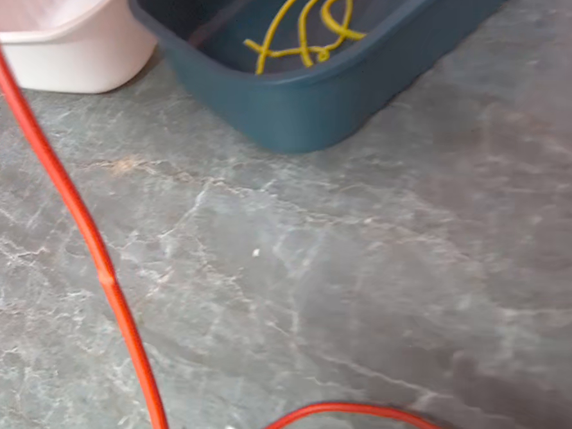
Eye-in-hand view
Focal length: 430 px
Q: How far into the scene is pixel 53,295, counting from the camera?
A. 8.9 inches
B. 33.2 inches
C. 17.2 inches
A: A
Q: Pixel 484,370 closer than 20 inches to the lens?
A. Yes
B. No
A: A
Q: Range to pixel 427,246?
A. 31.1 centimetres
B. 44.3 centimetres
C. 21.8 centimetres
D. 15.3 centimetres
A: C
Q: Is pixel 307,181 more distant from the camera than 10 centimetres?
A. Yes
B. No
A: A
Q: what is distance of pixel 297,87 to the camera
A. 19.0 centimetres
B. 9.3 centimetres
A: A
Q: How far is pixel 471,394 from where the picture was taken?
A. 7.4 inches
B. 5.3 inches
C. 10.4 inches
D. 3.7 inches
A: A
